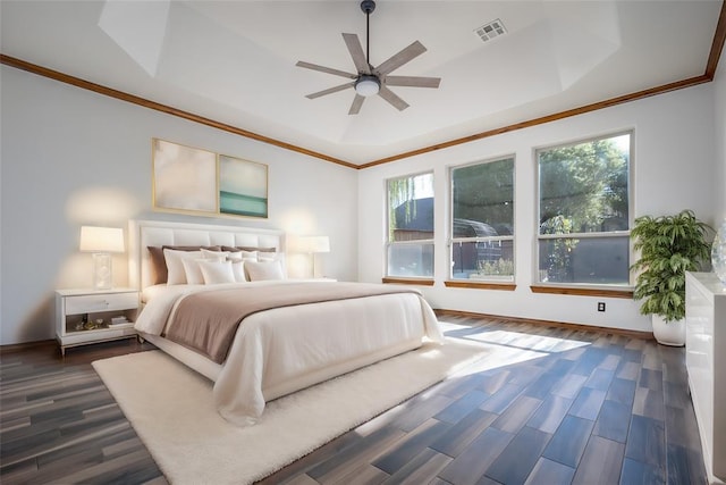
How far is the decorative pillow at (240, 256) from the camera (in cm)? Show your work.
Endpoints: (227, 256), (258, 256)
True size ≈ 38.3 cm
Size in pixels = 258 − 227 = 31 px
Focal length ≈ 340 px
Distance = focal length × true size / size in pixels = 340 × 38.3 / 31 = 420.1 cm
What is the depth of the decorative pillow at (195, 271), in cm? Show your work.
Endpoints: (193, 258), (193, 284)
True size ≈ 28.7 cm
Size in pixels = 284 − 258 = 26 px
Distance = focal length × true size / size in pixels = 340 × 28.7 / 26 = 375.3 cm
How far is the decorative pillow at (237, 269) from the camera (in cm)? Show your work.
Endpoints: (236, 260), (240, 282)
True size ≈ 26.2 cm
Size in pixels = √((240 − 236)² + (282 − 260)²) = 22 px
Distance = focal length × true size / size in pixels = 340 × 26.2 / 22 = 404.9 cm
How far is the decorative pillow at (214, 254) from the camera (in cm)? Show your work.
Endpoints: (201, 252), (228, 256)
True size ≈ 32.1 cm
Size in pixels = √((228 − 201)² + (256 − 252)²) = 27 px
Distance = focal length × true size / size in pixels = 340 × 32.1 / 27 = 404.2 cm
